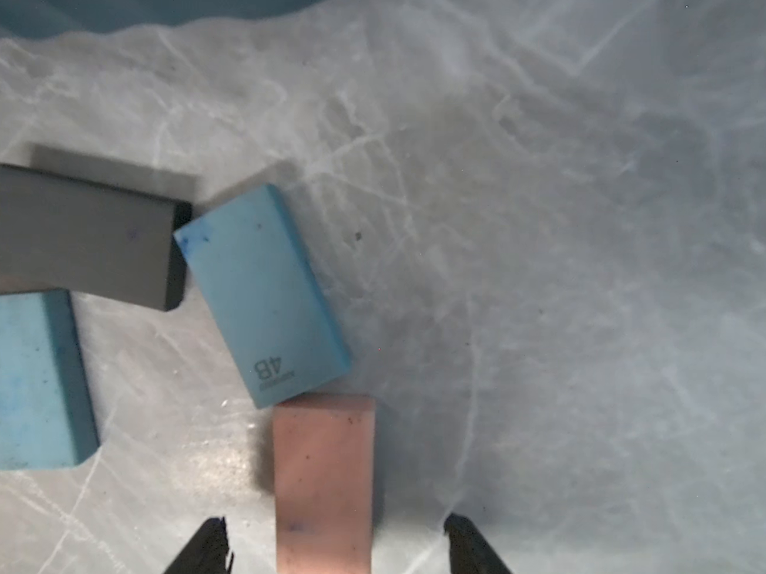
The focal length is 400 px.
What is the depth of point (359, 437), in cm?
9.4
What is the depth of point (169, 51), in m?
0.092
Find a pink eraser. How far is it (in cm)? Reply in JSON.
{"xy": [322, 489], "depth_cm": 9.8}
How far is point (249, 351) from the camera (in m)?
0.093
